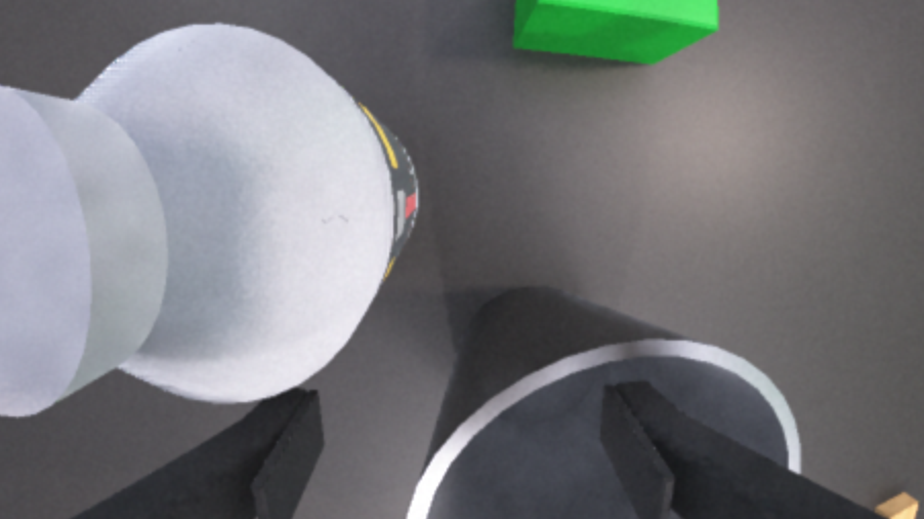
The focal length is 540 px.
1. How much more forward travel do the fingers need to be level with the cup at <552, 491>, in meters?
about 0.043 m
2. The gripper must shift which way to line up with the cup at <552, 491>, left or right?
right
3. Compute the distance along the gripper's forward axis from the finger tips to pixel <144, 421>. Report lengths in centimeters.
about 8.4 cm
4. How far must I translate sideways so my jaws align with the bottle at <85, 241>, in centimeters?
left by 2.9 cm
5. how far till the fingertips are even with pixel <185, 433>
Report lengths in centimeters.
about 8.4 cm
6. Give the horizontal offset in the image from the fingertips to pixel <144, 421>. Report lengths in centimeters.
left by 13.8 cm
